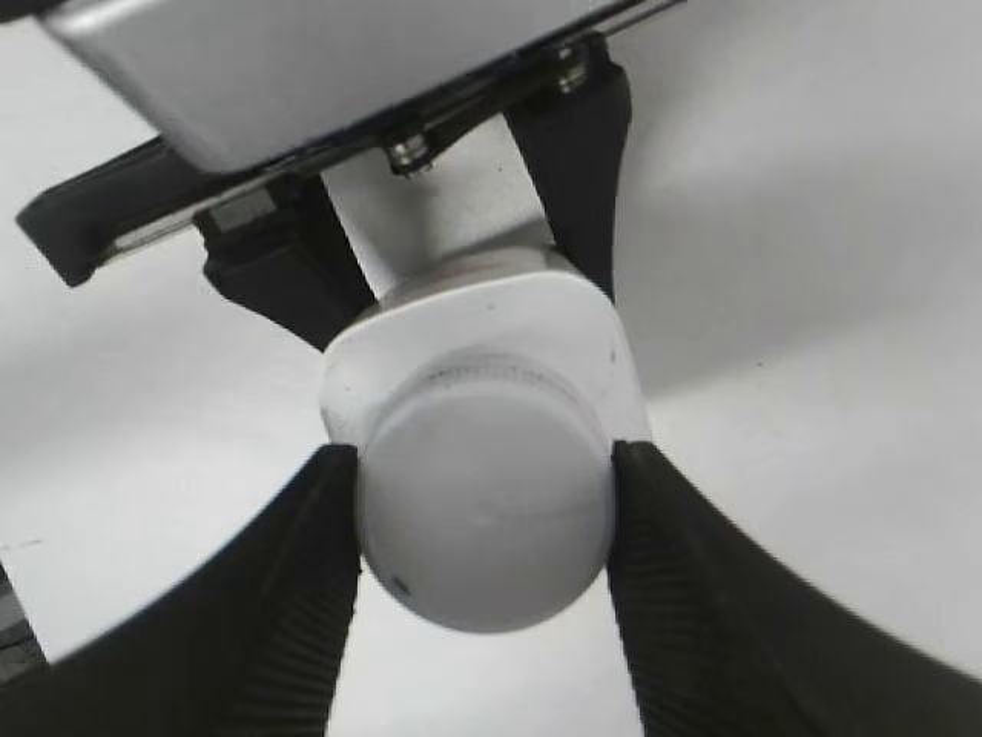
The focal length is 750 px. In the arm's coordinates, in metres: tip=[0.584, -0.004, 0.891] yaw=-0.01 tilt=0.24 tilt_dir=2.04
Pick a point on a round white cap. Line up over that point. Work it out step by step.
Round white cap: at (484, 498)
Going straight down, the gripper lands at: (487, 498)
Error right in the image ≈ 0.001 m
Error up in the image ≈ 0.007 m
Image right, in the arm's axes = (cos(yaw), sin(yaw)) = (cos(-0.01), sin(-0.01)) = (1.000, -0.010)
Image up, in the arm's axes = (-sin(yaw), cos(yaw)) = (0.010, 1.000)
Move = error right × image right + error up × image up = 0.001 × (1.000, -0.010) + 0.007 × (0.010, 1.000) = (0.001, 0.007) m
Target = tip + move = (0.584, -0.004) + (0.001, 0.007) = (0.585, 0.003) m
Length of the move = √(0.001² + 0.007²) = 0.007 m
Lined up to begin with (within 0.02 m)? 0.007 < 0.02, so yes
